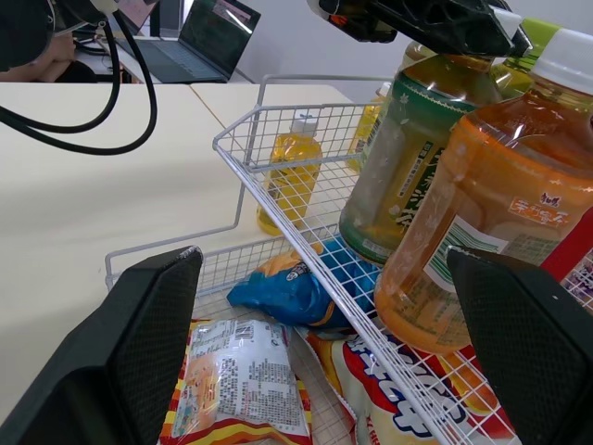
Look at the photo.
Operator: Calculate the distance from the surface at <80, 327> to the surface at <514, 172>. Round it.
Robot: 14 centimetres
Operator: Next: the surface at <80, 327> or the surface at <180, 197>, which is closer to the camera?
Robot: the surface at <80, 327>
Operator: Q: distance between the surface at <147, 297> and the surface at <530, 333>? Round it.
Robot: 7 centimetres
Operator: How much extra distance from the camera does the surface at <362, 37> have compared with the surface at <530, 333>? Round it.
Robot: 14 centimetres
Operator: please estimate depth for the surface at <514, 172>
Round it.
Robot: 13 centimetres
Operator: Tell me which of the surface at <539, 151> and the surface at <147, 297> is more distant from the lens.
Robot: the surface at <539, 151>
